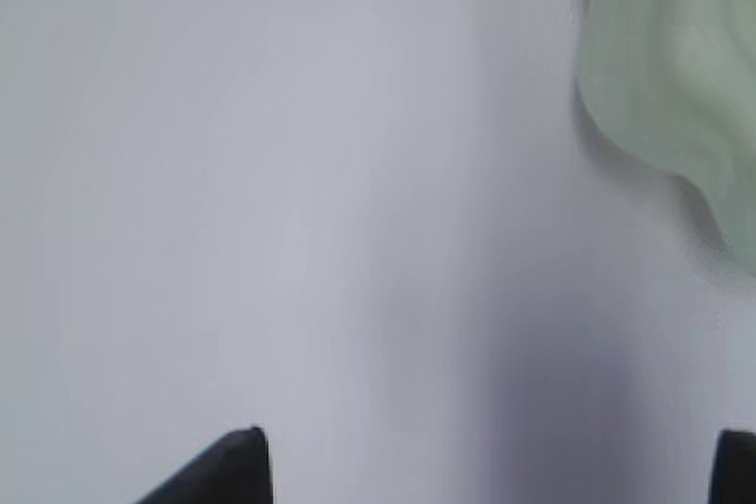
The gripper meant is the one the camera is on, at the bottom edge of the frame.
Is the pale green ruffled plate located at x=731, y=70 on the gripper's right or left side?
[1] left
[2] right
[2]
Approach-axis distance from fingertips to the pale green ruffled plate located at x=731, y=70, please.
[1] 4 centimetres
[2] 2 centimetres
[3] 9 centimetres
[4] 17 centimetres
[4]
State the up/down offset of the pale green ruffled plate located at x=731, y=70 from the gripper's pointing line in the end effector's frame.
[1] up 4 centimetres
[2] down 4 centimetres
[1]
